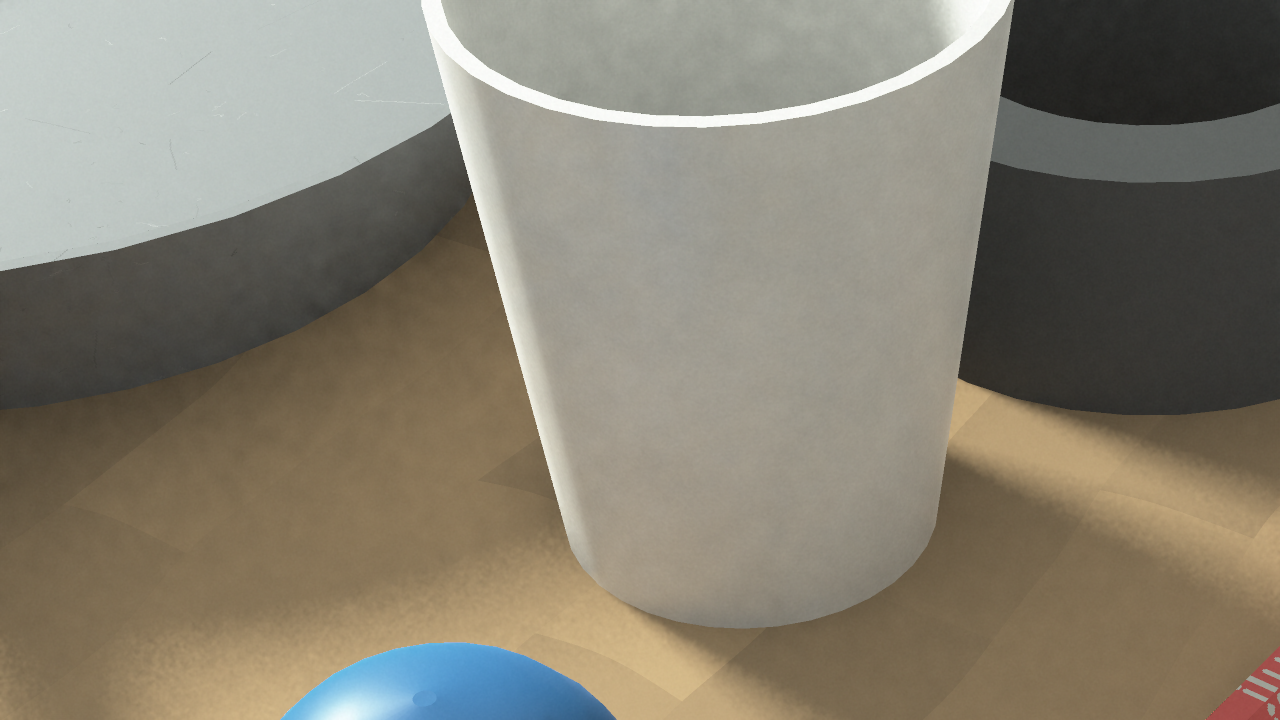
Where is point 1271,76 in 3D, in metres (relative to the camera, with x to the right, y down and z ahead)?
(0.121, -0.054, 0.619)

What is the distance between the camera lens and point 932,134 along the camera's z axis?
47.0cm

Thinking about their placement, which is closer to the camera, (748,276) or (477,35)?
(748,276)

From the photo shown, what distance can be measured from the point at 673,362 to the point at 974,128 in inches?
2.24

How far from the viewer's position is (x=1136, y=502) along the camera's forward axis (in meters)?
0.545

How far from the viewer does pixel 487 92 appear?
1.541 feet

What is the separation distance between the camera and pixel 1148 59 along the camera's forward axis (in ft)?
2.068

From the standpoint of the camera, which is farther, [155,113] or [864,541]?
[155,113]

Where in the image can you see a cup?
(733, 276)

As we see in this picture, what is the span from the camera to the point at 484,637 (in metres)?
0.527

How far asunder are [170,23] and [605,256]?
9.67 inches

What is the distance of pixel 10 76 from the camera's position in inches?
26.81

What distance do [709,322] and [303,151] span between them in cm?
18.9

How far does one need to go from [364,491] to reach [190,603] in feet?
0.129

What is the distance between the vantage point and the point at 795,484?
0.504 m

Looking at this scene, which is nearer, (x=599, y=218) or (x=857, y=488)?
(x=599, y=218)

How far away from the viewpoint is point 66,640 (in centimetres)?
53.4

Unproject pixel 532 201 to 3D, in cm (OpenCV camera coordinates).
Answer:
(-1.6, -2.3, 47.8)
